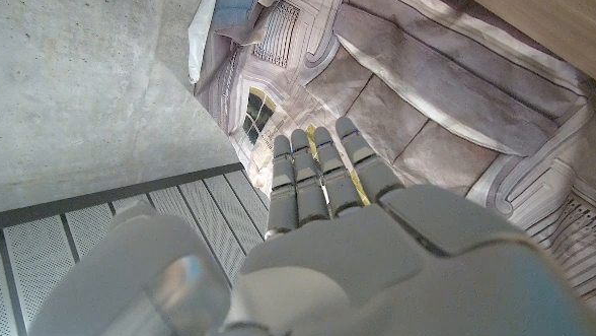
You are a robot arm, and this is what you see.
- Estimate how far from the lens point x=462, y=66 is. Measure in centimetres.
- 53.5 cm
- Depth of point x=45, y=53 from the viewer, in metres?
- 0.710 m
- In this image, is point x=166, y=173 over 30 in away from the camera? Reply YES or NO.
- YES
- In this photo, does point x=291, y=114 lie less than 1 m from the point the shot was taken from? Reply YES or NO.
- YES
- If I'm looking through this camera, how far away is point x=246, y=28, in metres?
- 0.862 m
